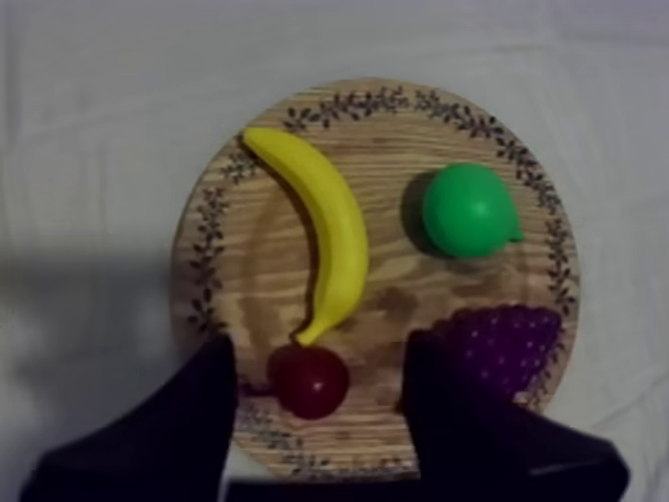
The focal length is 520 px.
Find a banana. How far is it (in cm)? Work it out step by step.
Location: (283, 150)
Endpoints: (291, 133), (341, 320)
Span in the image = √((341 − 291)² + (320 − 133)²) = 194 px
Physical span ≈ 13.7 cm
Depth = focal length × physical span / span in the image = 520 × 13.7 / 194 = 36.7 cm
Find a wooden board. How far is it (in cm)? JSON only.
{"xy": [393, 127], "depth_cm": 40.1}
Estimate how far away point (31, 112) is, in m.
0.367
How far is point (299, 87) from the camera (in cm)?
40.5
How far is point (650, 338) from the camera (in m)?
0.422
